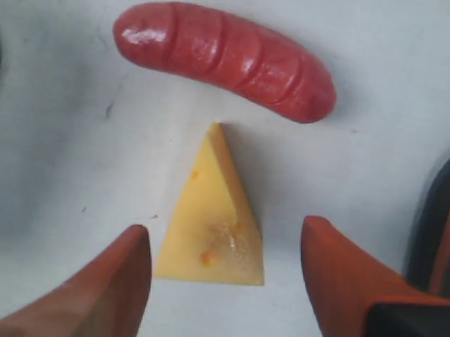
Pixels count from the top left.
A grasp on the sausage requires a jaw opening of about 1.1 inches.
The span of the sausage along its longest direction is 3.6 inches.
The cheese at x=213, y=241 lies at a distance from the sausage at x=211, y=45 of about 3.3 inches.
